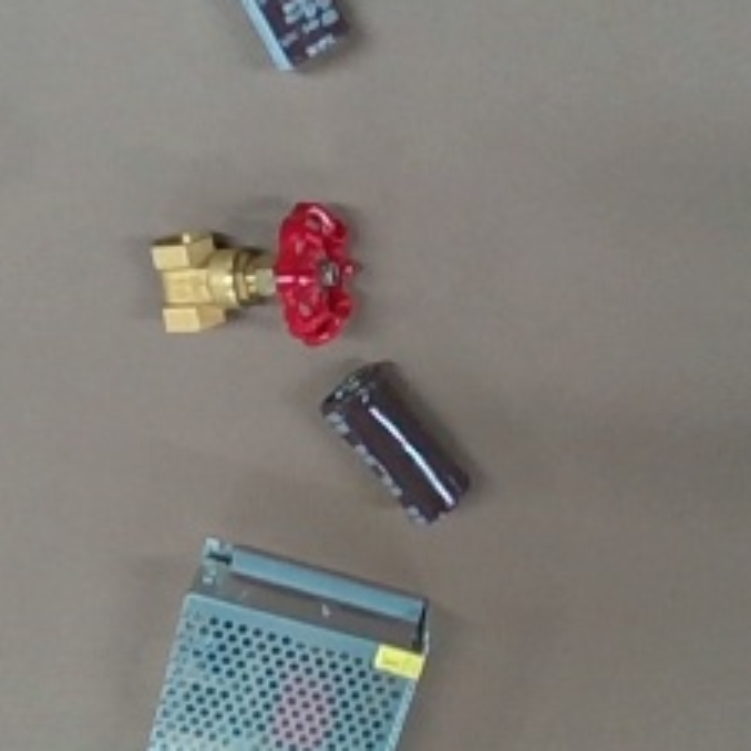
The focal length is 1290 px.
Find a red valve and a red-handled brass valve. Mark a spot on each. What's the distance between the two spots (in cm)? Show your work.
Red valve: pixel (317, 264), depth ≈ 46.4 cm
Red-handled brass valve: pixel (204, 277), depth ≈ 48.3 cm
Difference across the image ≈ 4.3 cm
Depth difference = 48.3 - 46.4 = 1.9 cm
Total distance = √(difference across the image² + depth difference²) = √(4.3² + 1.9²) = 4.7 cm
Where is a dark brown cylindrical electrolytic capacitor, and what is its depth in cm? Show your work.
Position in the image: (367, 410)
Opposite edges: (351, 378), (440, 514)
Span in the image = √((440 - 351)² + (514 - 378)²) = 163 px
Real span ≈ 6.3 cm
Distance from the camera = focal length × real span / span in the image = 1290 × 6.3 / 163 = 49.9 cm
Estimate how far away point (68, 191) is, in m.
0.498
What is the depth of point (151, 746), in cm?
54.0
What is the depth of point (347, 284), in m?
0.493
